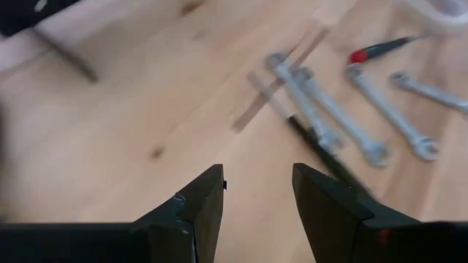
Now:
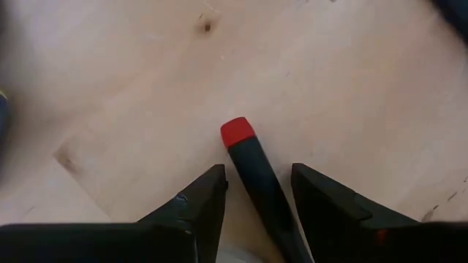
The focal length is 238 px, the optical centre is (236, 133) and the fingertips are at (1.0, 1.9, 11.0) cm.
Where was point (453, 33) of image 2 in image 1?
[307, 150]
